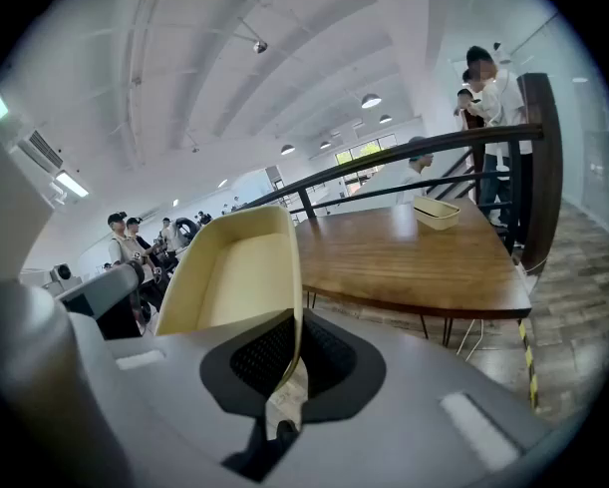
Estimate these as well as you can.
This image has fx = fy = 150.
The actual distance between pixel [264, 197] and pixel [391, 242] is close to 49 inches.
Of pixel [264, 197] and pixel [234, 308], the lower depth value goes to pixel [234, 308].
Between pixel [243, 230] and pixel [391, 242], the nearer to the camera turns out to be pixel [243, 230].
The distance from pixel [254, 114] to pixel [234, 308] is 203 inches.
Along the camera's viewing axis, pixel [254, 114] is 133 inches out.
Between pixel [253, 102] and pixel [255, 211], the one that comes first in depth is pixel [255, 211].
